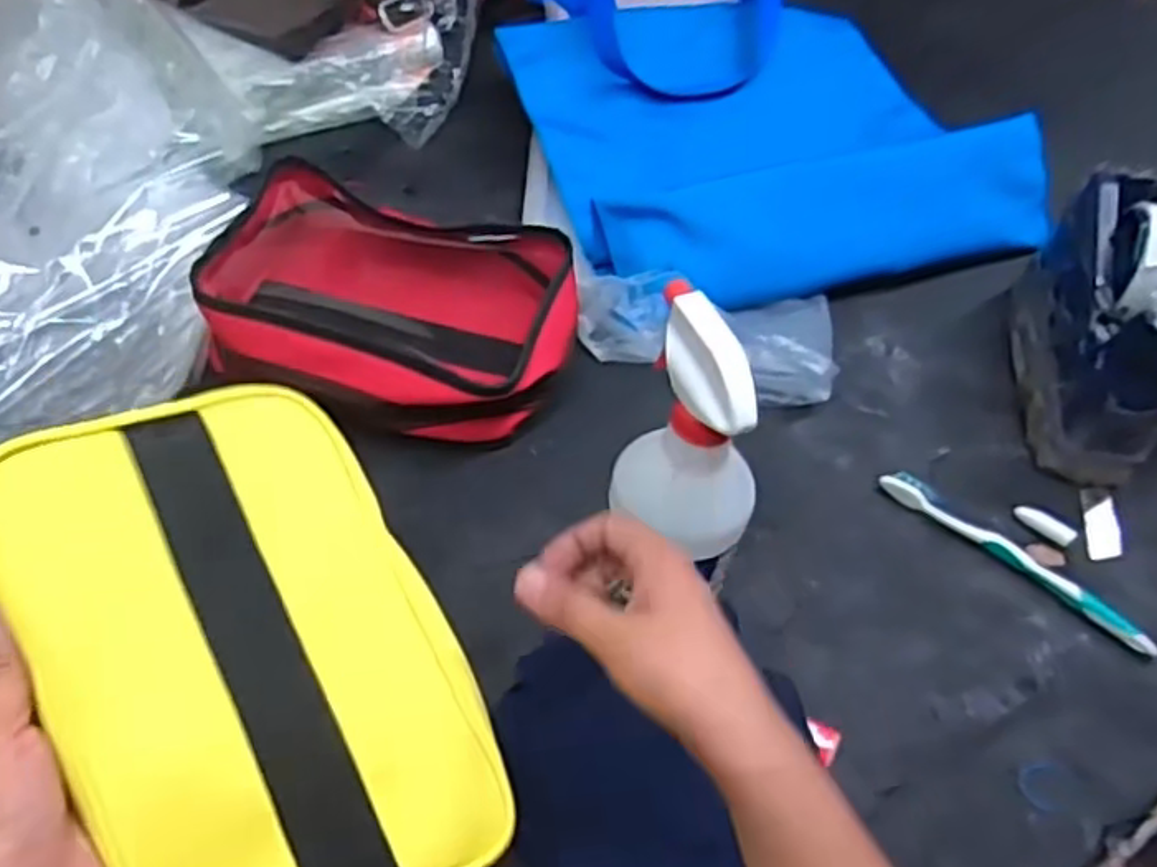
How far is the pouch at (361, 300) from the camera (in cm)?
66.1
